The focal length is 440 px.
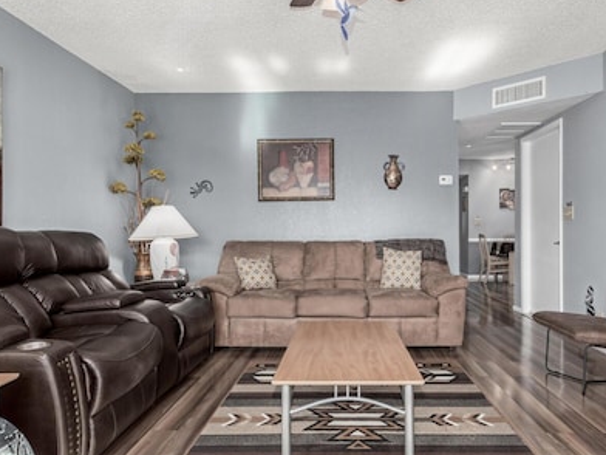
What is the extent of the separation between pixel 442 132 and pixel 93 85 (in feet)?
11.7

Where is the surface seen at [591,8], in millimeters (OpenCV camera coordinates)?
(2018, -1525, 2943)

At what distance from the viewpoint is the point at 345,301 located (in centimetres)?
396

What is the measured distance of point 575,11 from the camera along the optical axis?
9.79 ft

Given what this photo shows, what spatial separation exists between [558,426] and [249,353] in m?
2.52

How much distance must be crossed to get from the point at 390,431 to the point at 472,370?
1238mm

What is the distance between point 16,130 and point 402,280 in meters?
3.41

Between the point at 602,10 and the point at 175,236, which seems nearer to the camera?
the point at 602,10

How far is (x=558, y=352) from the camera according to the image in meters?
3.64

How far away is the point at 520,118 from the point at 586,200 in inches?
49.1

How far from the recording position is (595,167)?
3.85 meters

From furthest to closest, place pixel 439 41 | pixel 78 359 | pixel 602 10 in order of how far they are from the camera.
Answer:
pixel 439 41
pixel 602 10
pixel 78 359

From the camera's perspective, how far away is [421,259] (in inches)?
175

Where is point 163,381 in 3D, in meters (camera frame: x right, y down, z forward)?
(-0.86, 0.96, 2.82)

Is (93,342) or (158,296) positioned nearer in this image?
(93,342)

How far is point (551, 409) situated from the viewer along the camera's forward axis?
8.33 ft

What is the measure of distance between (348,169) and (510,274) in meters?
4.13

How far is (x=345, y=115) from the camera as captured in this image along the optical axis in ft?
16.2

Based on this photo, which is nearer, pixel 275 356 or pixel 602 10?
pixel 602 10

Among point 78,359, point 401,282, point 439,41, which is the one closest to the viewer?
point 78,359

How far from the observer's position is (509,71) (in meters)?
4.20

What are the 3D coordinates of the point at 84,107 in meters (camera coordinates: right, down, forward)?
(-1.92, -1.06, 4.12)

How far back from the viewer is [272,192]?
4.99m
